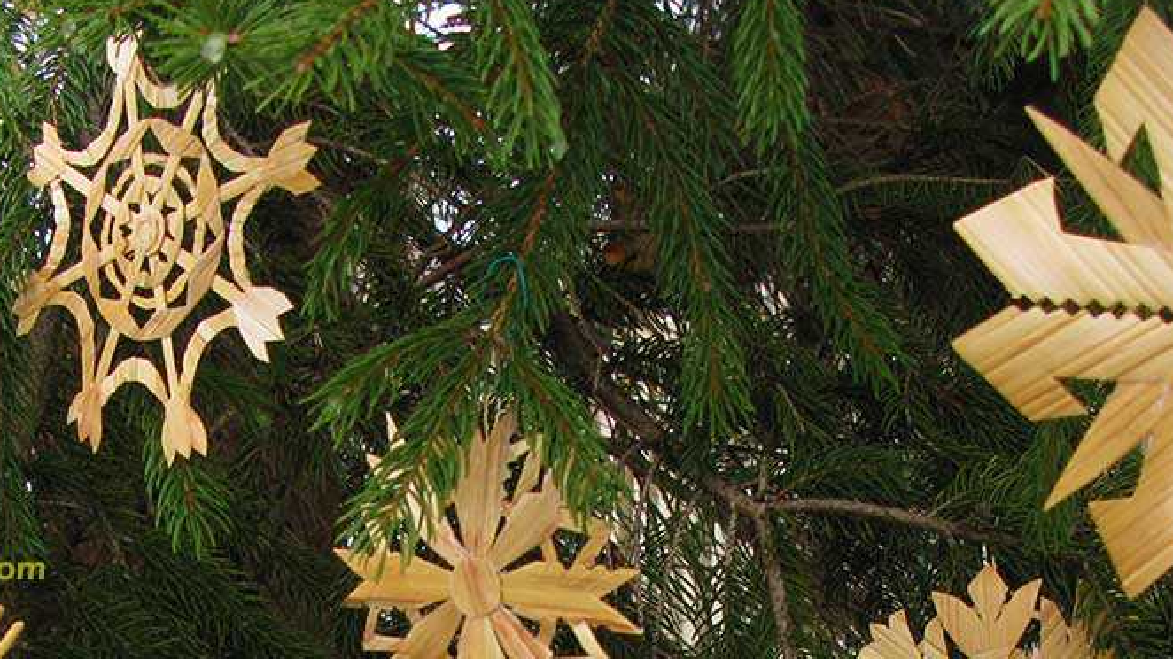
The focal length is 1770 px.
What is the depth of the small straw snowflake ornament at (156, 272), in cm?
69.2
